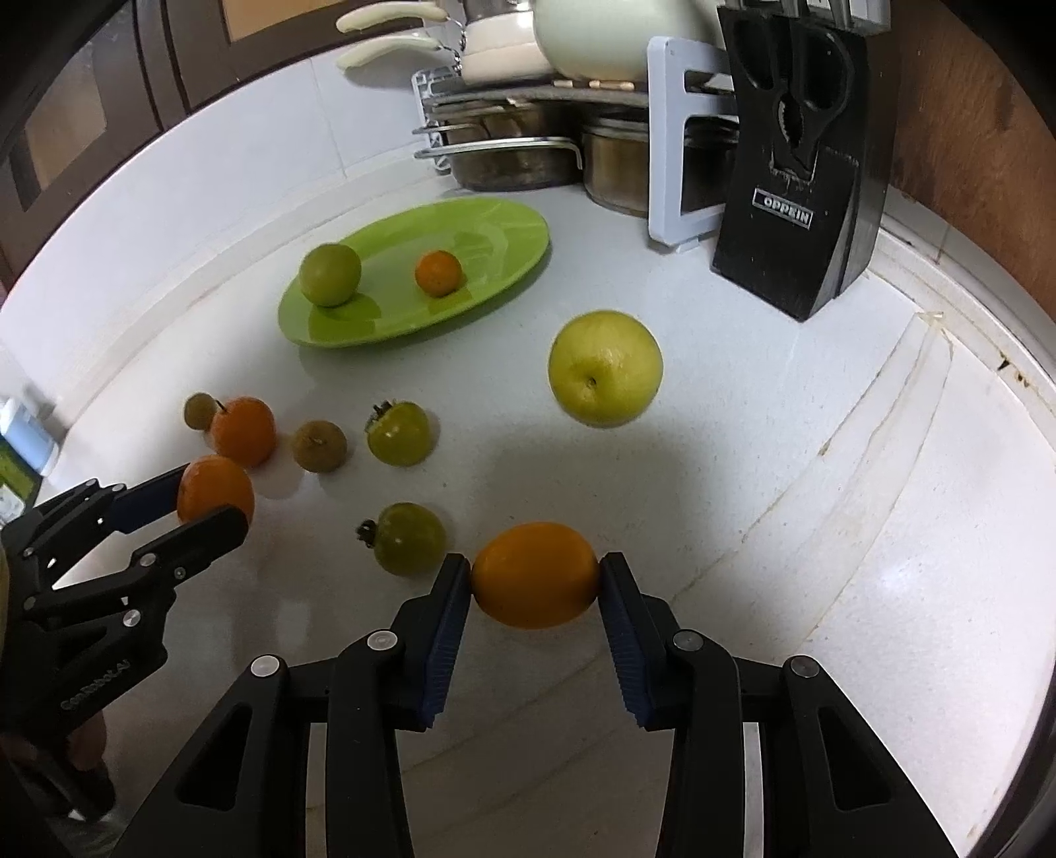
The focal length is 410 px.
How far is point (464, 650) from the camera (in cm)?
13.3
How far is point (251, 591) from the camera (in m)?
0.152
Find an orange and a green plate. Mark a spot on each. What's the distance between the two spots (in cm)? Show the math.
Orange: pixel (536, 576), depth ≈ 10.6 cm
Green plate: pixel (496, 239), depth ≈ 29.4 cm
Gap across the image ≈ 20.6 cm
Depth gap = 29.4 - 10.6 = 18.8 cm
Straight-line distance = sqrt(gap across the image^2 + depth gap^2) = sqrt(20.6^2 + 18.8^2) = 27.9 cm
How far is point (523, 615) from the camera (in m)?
0.107
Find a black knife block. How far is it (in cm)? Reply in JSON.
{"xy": [800, 228], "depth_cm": 17.8}
